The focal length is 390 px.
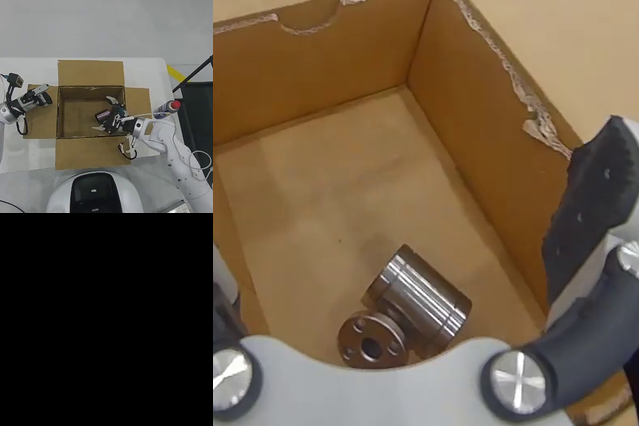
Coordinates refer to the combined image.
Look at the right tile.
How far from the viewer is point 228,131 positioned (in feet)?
1.12

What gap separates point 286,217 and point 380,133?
12.4 centimetres

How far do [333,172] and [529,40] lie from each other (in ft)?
0.71

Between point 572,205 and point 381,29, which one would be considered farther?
point 381,29

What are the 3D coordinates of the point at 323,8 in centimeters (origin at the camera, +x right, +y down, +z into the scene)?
(-7.7, -14.9, 26.0)

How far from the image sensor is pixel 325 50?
0.30 m

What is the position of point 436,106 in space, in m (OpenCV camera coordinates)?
(0.009, -0.106, 0.388)

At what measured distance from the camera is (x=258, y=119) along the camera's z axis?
34.6 centimetres

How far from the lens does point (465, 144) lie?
0.37 m

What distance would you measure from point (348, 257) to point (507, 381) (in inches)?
12.19

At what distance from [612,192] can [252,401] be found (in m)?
0.07

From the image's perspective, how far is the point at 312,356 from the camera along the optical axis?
0.34 meters

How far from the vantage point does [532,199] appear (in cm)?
32.7

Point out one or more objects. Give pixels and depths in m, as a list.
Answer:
- metal cylinder [412, 306]: 0.317 m

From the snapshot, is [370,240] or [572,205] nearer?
[572,205]

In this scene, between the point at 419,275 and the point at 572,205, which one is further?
the point at 419,275

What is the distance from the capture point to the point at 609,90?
10.47 inches

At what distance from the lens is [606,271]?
0.252 feet
